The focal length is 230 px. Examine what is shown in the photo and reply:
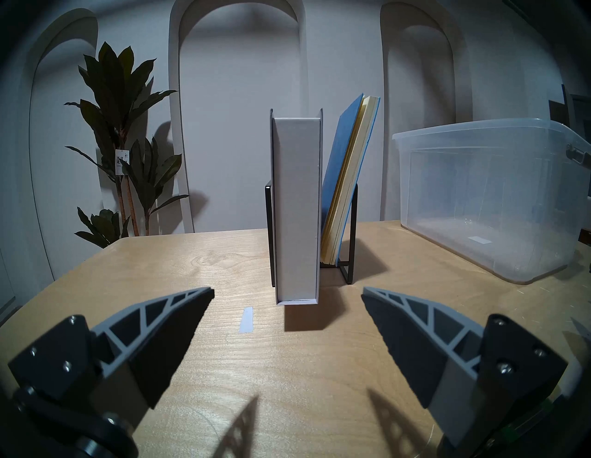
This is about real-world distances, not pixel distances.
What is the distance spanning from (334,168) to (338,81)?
129.5 cm

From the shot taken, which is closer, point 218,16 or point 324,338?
point 324,338

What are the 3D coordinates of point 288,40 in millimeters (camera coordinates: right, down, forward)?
(-20, -1232, 1324)

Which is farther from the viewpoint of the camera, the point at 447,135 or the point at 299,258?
the point at 447,135

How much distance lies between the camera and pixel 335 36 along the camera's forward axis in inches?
47.23

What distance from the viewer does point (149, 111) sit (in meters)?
1.141

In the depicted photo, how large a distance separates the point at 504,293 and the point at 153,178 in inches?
55.20

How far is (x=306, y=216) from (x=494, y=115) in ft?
7.509

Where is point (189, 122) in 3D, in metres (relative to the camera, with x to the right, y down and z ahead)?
(-0.655, -0.678, 1.369)

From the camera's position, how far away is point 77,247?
139.8cm

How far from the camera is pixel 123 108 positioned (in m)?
0.938

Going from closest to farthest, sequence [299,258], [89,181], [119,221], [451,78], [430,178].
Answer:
[299,258], [430,178], [119,221], [89,181], [451,78]

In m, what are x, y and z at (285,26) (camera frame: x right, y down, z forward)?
(-0.039, -1.325, 1.296)

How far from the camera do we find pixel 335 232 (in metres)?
0.261

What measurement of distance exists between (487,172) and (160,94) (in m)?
1.279

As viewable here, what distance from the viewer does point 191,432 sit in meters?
0.121

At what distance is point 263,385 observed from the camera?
162 millimetres

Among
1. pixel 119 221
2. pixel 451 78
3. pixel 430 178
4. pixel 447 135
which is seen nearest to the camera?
pixel 447 135

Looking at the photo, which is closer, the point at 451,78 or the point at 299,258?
the point at 299,258

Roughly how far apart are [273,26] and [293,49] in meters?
0.201

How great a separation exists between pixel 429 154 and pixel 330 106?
1.072 m

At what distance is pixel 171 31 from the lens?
3.556 feet

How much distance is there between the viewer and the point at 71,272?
1.135 ft
